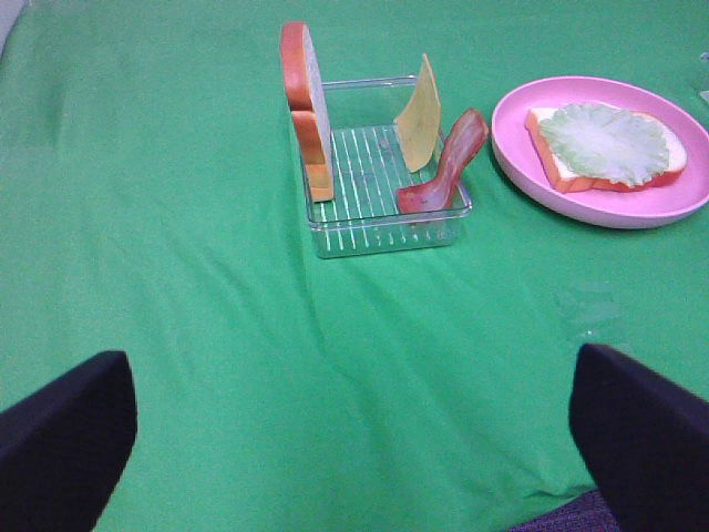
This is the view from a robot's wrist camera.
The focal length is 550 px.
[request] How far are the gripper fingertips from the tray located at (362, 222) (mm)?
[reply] 321
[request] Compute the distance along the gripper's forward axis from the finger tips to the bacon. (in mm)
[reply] 347
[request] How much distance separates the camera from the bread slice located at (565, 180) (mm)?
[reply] 495
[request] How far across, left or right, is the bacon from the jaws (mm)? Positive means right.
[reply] 101
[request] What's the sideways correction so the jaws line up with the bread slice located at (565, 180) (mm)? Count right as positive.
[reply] 198
